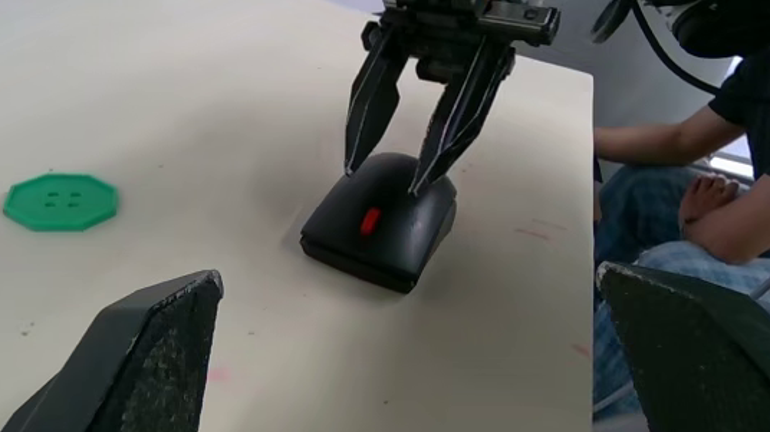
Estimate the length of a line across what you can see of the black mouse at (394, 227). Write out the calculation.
True size ≈ 5.7 cm
Opposite edges: (334, 189), (432, 251)
Size in the image = √((432 - 334)² + (251 - 189)²) = 116 px
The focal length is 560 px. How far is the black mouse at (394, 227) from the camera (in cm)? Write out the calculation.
Distance from the camera = focal length · true size / size in the image = 560 · 5.7 / 116 = 27.5 cm
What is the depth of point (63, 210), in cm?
25.0
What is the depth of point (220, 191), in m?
0.299
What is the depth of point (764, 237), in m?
0.839
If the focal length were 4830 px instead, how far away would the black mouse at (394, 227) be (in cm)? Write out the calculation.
Distance from the camera = focal length · true size / size in the image = 4830 · 5.7 / 116 = 237.3 cm
